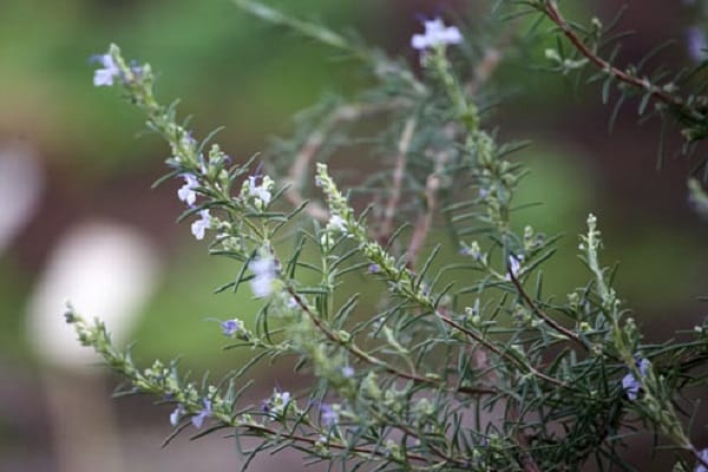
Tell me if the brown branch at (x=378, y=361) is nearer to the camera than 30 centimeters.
Nope
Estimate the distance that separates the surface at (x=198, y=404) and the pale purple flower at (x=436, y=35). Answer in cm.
16.4 centimeters
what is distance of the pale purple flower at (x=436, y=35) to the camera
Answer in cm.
56.5 centimeters
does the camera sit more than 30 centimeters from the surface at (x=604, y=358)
Yep
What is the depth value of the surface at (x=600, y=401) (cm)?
57.7 centimeters
